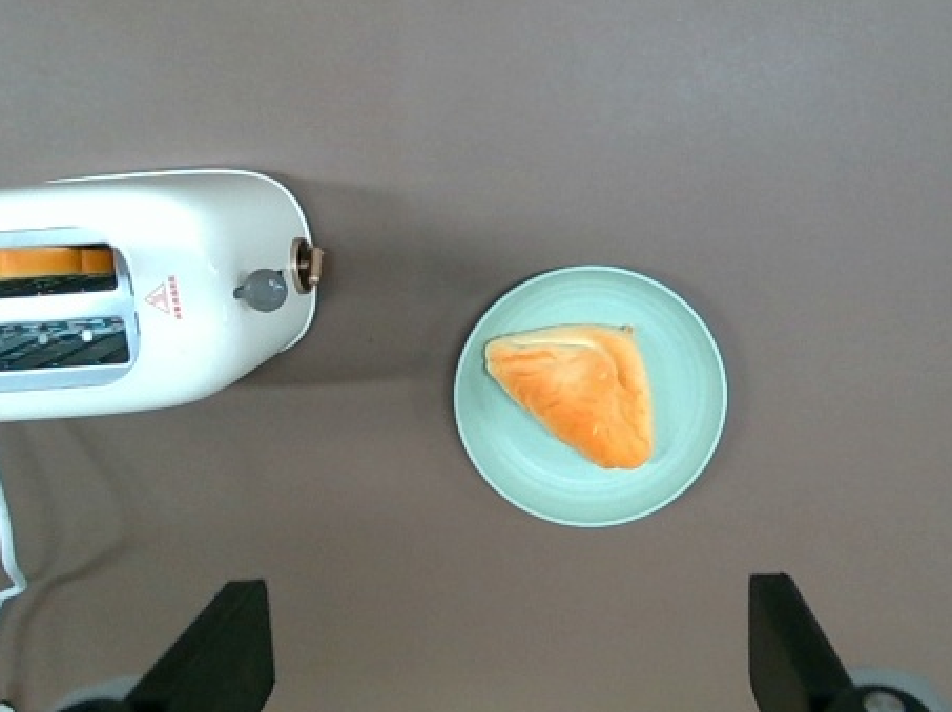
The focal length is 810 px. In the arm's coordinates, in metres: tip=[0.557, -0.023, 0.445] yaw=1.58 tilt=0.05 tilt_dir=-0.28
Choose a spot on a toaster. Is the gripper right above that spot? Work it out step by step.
Toaster: at (87, 324)
Where the gripper would land: (566, 255)
Error right in the picture ≈ -0.273 m
Error up in the picture ≈ -0.015 m
Picture right, in the arm's axes = (cos(yaw), sin(yaw)) = (cos(1.58), sin(1.58)) = (-0.009, 1.000)
Picture up, in the arm's axes = (-sin(yaw), cos(yaw)) = (-1.000, -0.009)
Move = error right * picture right + error up * picture up = -0.273 * (-0.009, 1.000) + (-0.015) * (-1.000, -0.009) = (0.017, -0.273) m
Target = tip + move = (0.557, -0.023) + (0.017, -0.273) = (0.574, -0.296) m
Distance to move = sqrt(0.017^2 + (-0.273)^2) = 0.274 m
Lined up (within 0.02 m)? 0.274 >= 0.02, so no
